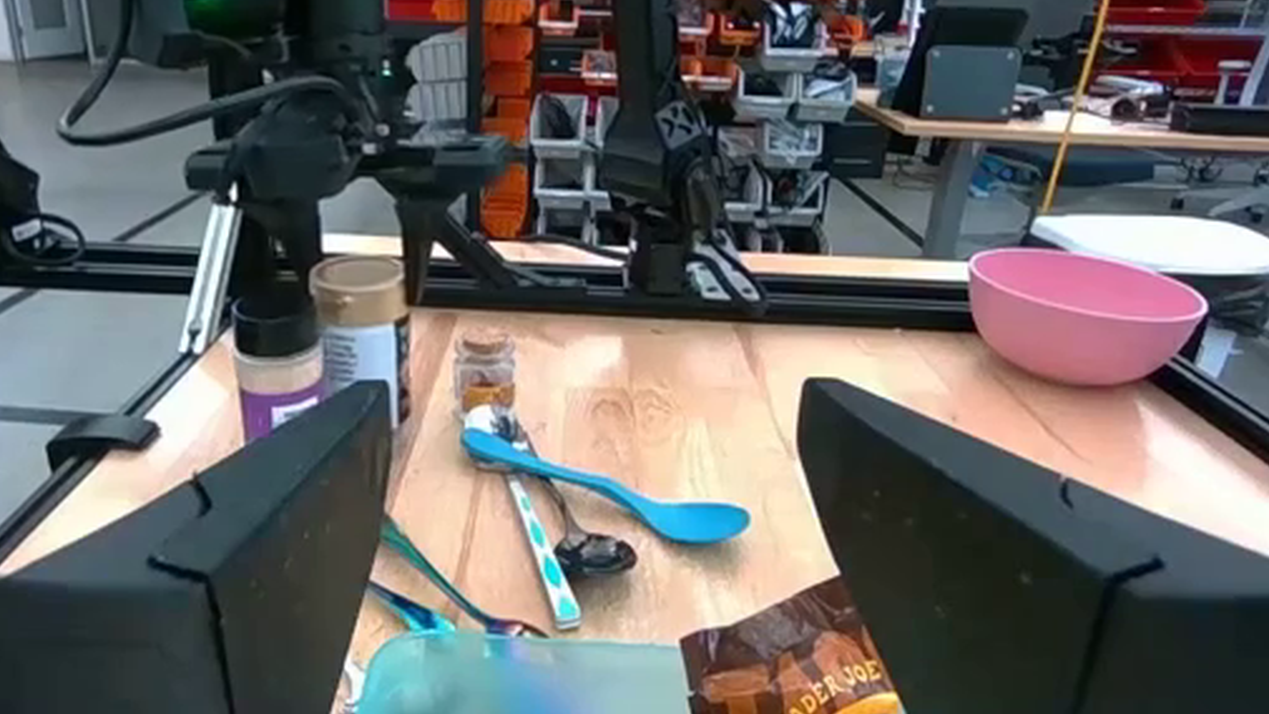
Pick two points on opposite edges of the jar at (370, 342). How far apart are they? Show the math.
Real size ≈ 4.8 cm
Edges: (324, 344), (407, 342)
Size in the image = √((407 - 324)² + (344 - 342)²) = 83 px
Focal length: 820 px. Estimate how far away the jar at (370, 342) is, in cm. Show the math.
Distance = focal length · real size / size in the image = 820 · 4.8 / 83 = 47.4 cm
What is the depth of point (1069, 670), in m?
0.062
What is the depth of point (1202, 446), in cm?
52.6
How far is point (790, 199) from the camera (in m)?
2.279
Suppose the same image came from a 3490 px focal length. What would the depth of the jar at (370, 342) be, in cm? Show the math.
Distance = focal length · real size / size in the image = 3490 · 4.8 / 83 = 201.8 cm
